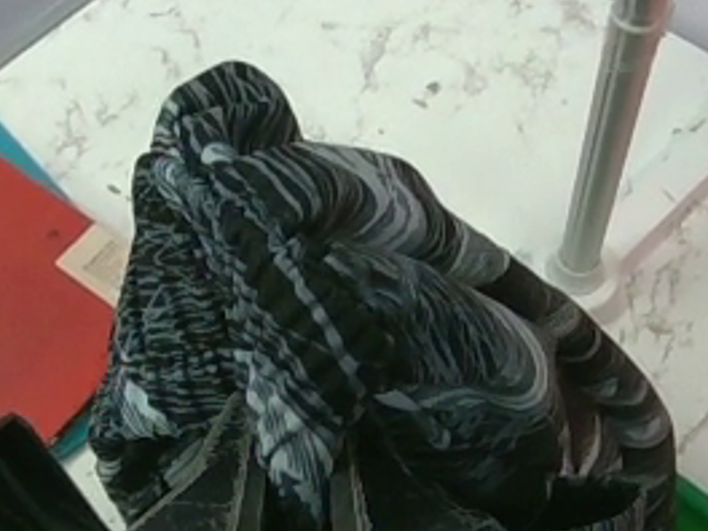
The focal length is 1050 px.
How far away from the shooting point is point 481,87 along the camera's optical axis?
78.5 centimetres

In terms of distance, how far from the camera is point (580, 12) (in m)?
0.816

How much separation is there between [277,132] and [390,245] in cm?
2.2

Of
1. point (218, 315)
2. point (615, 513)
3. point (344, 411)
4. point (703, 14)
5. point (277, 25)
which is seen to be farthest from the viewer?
point (277, 25)

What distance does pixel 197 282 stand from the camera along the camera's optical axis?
137 mm

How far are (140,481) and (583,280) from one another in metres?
0.524

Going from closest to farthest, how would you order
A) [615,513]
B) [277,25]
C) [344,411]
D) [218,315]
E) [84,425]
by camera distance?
[344,411] → [218,315] → [615,513] → [84,425] → [277,25]

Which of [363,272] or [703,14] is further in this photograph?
[703,14]

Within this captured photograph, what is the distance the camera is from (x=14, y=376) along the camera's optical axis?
2.177ft

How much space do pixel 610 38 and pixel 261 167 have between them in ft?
1.243

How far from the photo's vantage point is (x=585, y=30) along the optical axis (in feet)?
2.643

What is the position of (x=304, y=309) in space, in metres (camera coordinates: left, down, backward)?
(0.006, 0.005, -0.119)

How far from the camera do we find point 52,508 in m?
0.356

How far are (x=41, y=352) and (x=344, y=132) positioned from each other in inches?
10.62

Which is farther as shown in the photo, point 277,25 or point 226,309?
point 277,25

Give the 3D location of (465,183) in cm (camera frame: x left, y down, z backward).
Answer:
(-7.8, -5.7, -74.1)

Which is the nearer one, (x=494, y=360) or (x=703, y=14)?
(x=494, y=360)

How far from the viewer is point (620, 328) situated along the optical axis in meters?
0.671

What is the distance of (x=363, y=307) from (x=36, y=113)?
749mm

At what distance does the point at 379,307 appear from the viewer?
124mm

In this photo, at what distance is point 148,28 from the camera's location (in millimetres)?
853

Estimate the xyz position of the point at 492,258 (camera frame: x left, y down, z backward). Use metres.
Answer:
(-0.020, -0.001, -0.157)

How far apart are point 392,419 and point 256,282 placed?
0.075 feet
